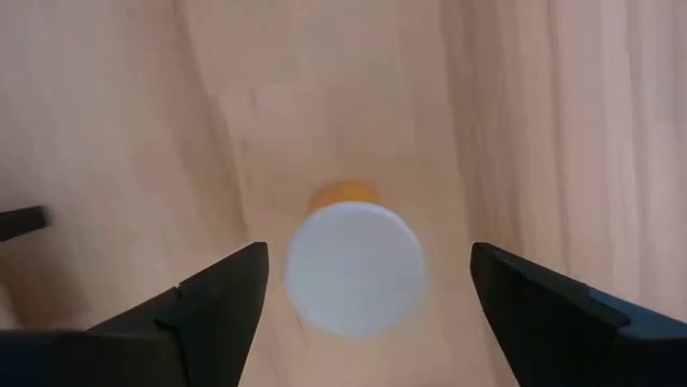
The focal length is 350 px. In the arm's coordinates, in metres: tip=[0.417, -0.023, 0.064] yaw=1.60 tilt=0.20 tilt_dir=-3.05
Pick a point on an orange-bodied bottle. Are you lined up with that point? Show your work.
Orange-bodied bottle: at (354, 263)
Where the gripper would land: (374, 255)
Error right in the image ≈ -0.006 m
Error up in the image ≈ -0.003 m
Image right, in the arm's axes = (cos(yaw), sin(yaw)) = (cos(1.60), sin(1.60)) = (-0.029, 1.000)
Image up, in the arm's axes = (-sin(yaw), cos(yaw)) = (-1.000, -0.029)
Move = error right × image right + error up × image up = -0.006 × (-0.029, 1.000) + (-0.003) × (-1.000, -0.029) = (0.003, -0.006) m
Target = tip + move = (0.417, -0.023) + (0.003, -0.006) = (0.420, -0.029) m
Length of the move = √(0.003² + (-0.006)²) = 0.007 m
Lined up (within 0.02 m)? 0.007 < 0.02, so yes
